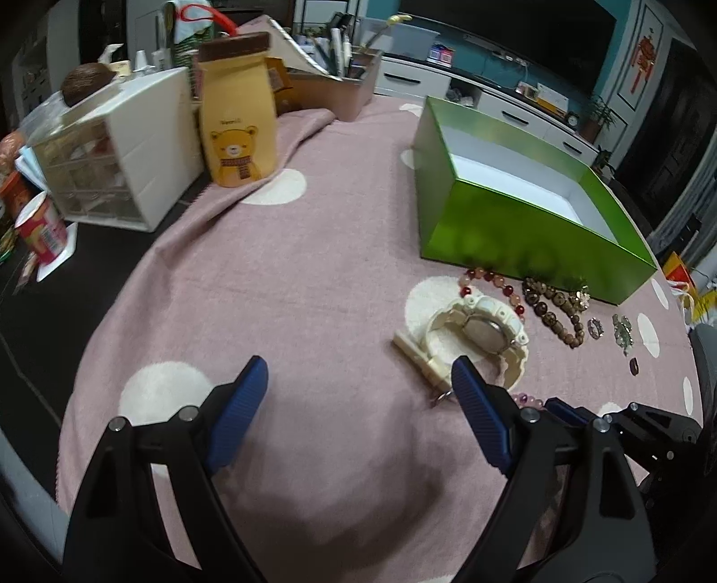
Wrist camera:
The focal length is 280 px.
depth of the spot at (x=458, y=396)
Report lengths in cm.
10.6 cm.
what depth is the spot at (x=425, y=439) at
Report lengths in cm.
Close to 13.2 cm.
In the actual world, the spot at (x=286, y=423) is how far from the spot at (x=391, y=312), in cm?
That's roughly 9.4 cm.
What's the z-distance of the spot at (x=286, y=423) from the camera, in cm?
12.8 cm or so.
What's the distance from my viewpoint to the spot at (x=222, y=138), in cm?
Approximately 18.7 cm.
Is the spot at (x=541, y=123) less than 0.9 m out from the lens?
no
